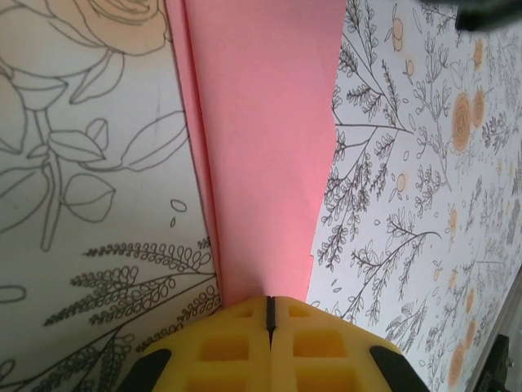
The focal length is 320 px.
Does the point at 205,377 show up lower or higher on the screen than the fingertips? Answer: lower
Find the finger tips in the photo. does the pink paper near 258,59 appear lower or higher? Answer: higher
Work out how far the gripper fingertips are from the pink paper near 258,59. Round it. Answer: 7 centimeters
